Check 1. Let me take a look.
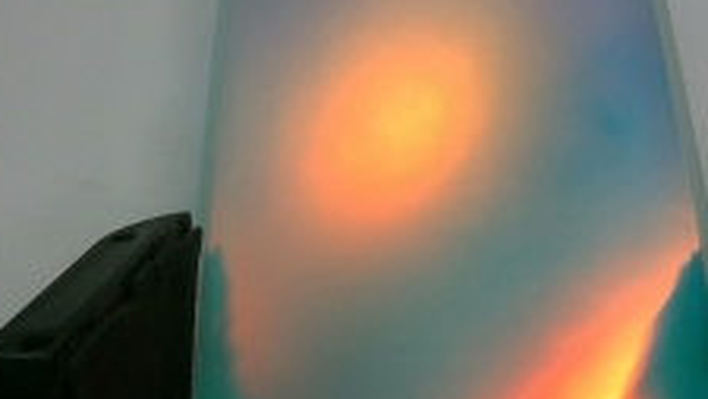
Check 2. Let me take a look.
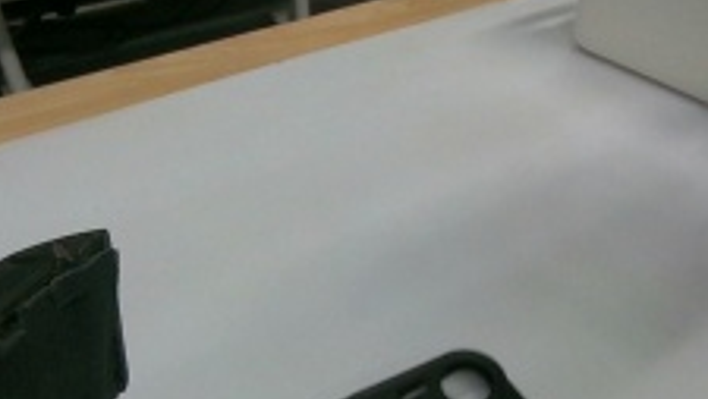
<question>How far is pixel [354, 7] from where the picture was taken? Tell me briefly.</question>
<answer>22.9 inches, roughly.</answer>
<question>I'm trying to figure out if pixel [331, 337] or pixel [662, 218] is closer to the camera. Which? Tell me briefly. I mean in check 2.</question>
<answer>pixel [331, 337]</answer>
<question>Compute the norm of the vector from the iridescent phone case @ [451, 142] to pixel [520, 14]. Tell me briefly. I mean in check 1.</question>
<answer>Roughly 0.9 inches.</answer>
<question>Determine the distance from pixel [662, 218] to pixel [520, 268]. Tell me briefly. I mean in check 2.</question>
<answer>~3.2 inches</answer>
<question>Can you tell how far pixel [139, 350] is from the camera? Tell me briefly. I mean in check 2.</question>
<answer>Approximately 10.2 inches.</answer>
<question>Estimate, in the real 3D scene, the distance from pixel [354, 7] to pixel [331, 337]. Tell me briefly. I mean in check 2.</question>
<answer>It's about 15.2 inches.</answer>
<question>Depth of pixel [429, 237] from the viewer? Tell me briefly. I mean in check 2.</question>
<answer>Maybe 12.2 inches.</answer>
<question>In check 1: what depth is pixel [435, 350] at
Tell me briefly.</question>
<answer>About 3.2 inches from the camera.</answer>
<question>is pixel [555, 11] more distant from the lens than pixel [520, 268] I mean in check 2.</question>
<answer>yes</answer>
